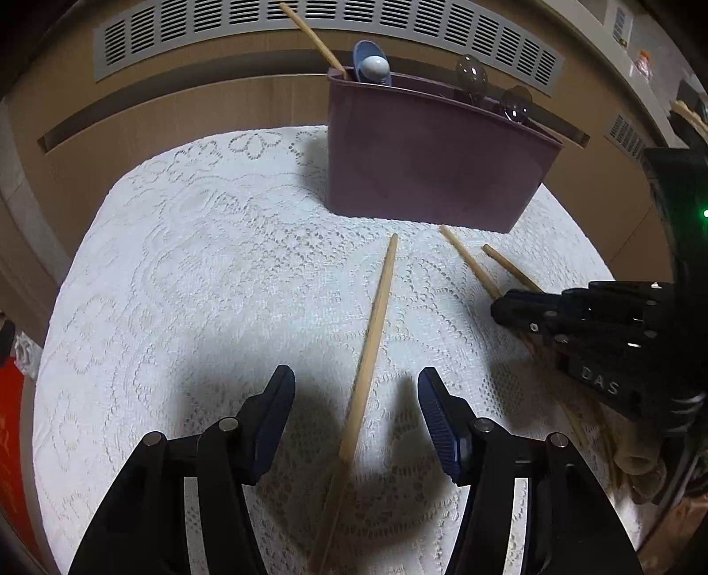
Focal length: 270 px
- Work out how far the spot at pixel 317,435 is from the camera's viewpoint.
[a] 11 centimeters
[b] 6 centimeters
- [a]
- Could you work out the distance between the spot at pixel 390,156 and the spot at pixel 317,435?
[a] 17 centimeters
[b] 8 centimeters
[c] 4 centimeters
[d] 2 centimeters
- [a]
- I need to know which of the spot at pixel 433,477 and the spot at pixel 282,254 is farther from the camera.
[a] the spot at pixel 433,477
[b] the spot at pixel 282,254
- [b]
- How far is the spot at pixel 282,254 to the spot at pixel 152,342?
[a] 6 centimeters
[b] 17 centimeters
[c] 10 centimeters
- [c]
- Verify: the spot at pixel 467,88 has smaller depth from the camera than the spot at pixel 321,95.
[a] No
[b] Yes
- [b]
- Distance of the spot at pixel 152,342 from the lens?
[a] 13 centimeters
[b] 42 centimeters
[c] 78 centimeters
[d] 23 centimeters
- [a]
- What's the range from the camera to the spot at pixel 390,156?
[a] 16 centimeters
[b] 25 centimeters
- [a]
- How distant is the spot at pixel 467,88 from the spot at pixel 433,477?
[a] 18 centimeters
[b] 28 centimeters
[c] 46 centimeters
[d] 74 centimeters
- [b]
